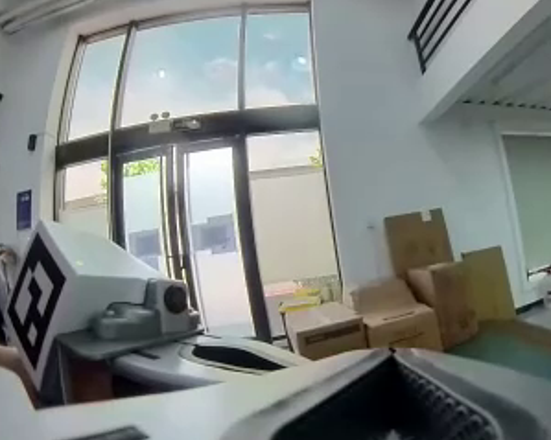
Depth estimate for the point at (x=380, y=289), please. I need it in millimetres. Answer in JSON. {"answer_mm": 2132}
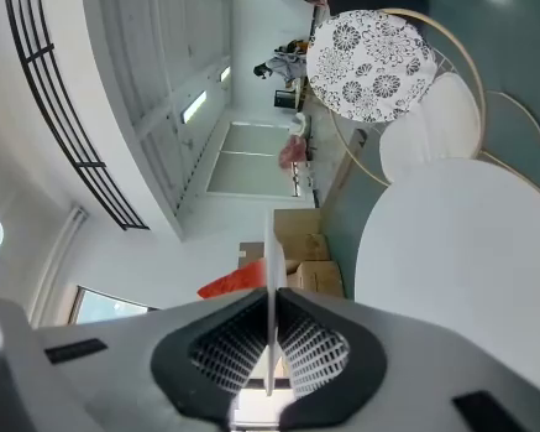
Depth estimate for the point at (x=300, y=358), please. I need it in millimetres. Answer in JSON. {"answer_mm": 88}
